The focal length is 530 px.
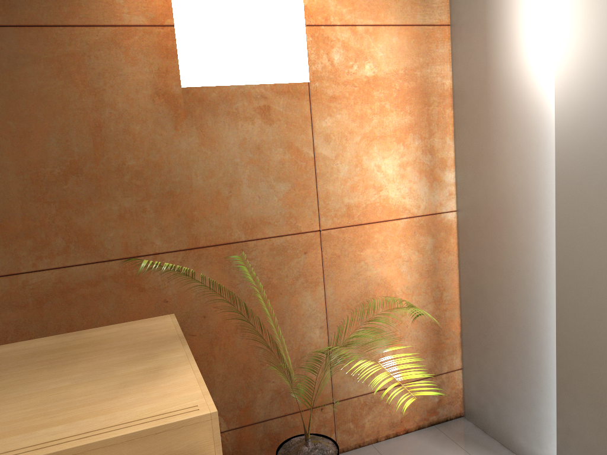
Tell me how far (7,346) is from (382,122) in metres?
1.96

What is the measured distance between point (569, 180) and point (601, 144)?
0.18m

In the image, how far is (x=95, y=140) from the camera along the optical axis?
2.19m

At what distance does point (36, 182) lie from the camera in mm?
2135

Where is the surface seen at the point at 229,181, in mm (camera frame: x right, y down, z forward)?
(-339, -211, 2414)

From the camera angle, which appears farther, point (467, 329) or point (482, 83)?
point (467, 329)

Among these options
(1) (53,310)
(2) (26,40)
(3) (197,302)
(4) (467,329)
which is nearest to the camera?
(2) (26,40)

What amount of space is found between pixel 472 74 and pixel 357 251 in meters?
1.04

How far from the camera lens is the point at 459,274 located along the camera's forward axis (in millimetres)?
2922

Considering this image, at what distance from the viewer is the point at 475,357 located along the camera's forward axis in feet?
9.44

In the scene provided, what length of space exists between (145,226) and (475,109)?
168 centimetres

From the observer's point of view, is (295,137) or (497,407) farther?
(497,407)

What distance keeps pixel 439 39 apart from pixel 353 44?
492 mm

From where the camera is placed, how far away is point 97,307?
7.47ft

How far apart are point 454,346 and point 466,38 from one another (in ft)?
5.42

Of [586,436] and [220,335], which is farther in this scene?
[220,335]

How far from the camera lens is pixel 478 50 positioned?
8.34ft

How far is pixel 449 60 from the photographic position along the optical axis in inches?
108

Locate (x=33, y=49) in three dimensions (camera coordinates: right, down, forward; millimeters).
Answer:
(-1067, -704, 2076)

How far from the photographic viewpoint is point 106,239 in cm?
226

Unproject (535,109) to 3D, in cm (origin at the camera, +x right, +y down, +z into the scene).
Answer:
(100, -51, 226)

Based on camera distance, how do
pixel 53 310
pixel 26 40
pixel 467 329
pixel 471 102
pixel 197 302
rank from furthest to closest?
pixel 467 329 > pixel 471 102 > pixel 197 302 > pixel 53 310 > pixel 26 40

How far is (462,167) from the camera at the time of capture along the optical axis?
277 cm
